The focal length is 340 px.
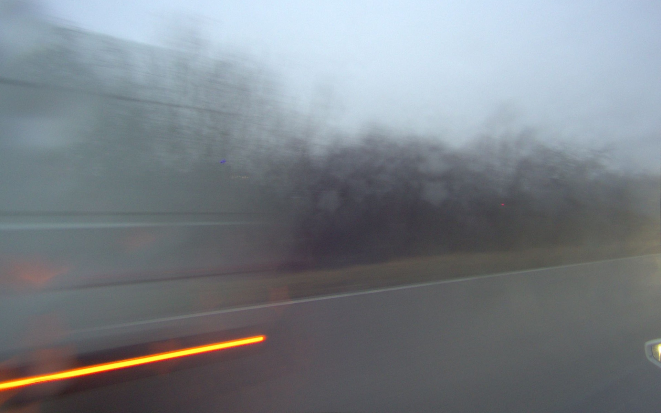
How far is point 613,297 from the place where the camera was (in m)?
5.94

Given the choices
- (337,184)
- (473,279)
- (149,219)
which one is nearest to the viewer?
(149,219)

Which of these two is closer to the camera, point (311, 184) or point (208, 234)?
point (208, 234)

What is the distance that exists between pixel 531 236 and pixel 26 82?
18784mm

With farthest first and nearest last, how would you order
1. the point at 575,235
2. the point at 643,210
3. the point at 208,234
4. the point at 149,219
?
1. the point at 643,210
2. the point at 575,235
3. the point at 208,234
4. the point at 149,219

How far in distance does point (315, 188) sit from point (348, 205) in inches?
11.7

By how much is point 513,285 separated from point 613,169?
78.5 ft

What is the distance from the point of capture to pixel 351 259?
2.56 m

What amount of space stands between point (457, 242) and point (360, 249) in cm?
1226

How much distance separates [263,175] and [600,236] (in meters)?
24.7

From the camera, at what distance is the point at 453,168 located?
15.1 m

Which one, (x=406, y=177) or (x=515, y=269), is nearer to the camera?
(x=515, y=269)

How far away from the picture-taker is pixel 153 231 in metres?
1.89

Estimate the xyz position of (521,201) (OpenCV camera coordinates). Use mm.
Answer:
(10391, -409, 18687)

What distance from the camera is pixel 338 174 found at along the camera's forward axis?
8.50 ft

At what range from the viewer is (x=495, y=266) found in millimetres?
8710

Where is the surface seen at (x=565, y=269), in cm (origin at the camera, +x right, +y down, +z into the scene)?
(584, 148, 853)

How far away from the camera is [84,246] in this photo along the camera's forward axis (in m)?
1.75

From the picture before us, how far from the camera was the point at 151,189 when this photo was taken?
1.90 m

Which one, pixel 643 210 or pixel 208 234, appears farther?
pixel 643 210

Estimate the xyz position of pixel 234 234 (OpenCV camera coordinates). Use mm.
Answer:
(-620, 157, 2147)

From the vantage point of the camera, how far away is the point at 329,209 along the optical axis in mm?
2524

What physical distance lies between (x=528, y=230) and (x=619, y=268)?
7.76 metres
